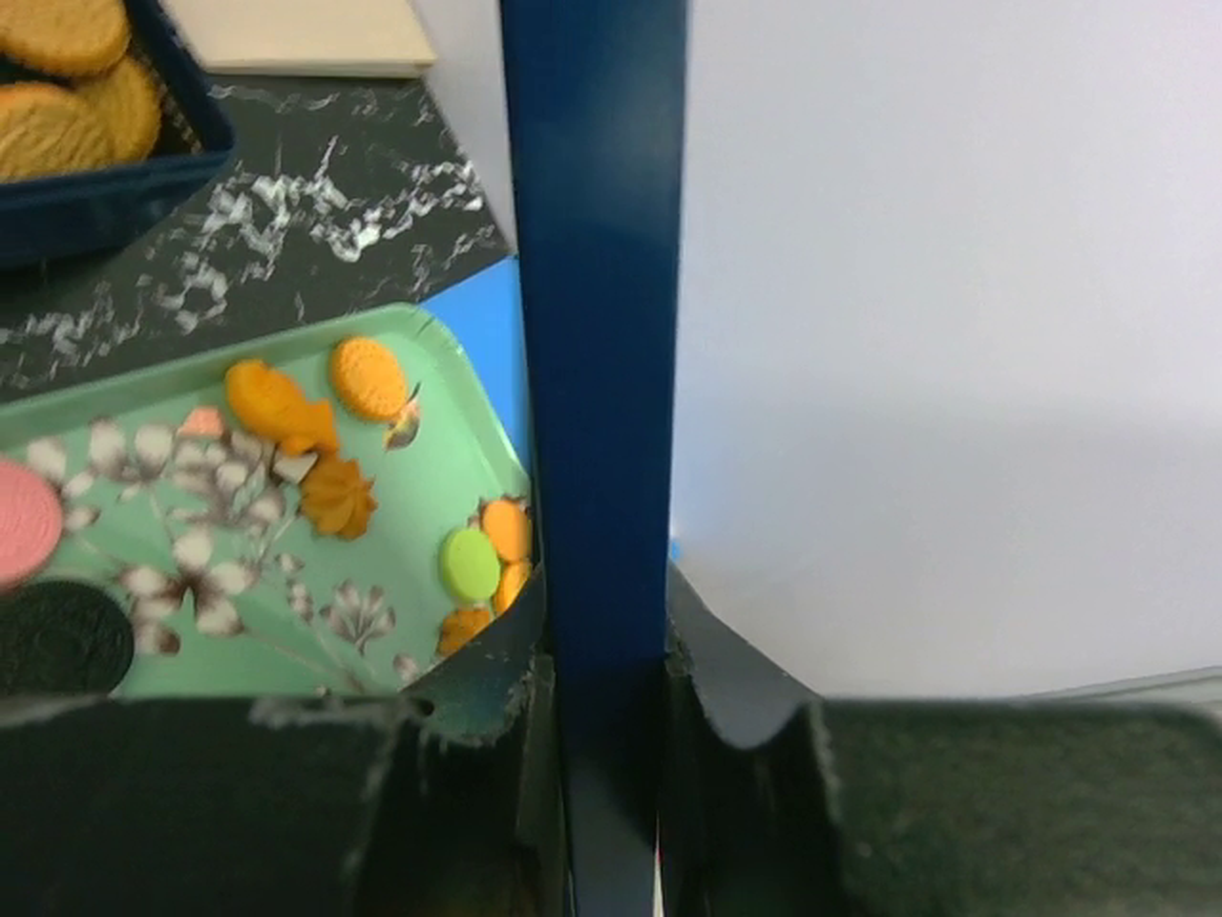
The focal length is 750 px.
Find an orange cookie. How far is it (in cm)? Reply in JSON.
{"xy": [367, 373], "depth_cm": 40.6}
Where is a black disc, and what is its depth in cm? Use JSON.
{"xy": [65, 635], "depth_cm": 25.0}
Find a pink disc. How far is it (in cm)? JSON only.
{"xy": [31, 514], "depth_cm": 25.8}
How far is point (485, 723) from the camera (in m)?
0.066
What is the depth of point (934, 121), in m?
0.510
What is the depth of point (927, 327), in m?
0.571
